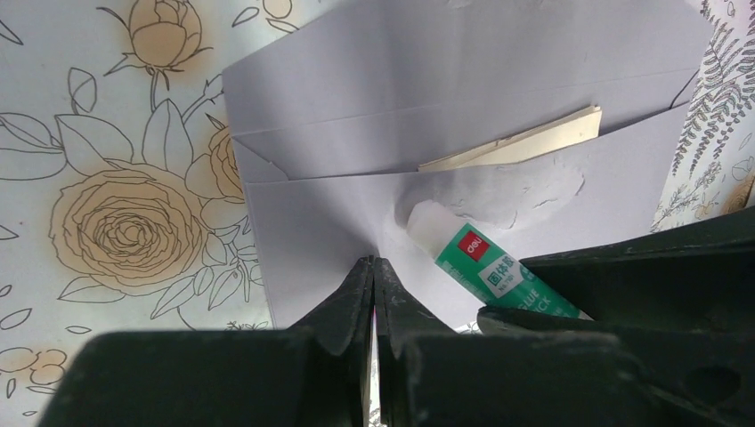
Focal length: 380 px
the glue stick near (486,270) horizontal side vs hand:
Right.
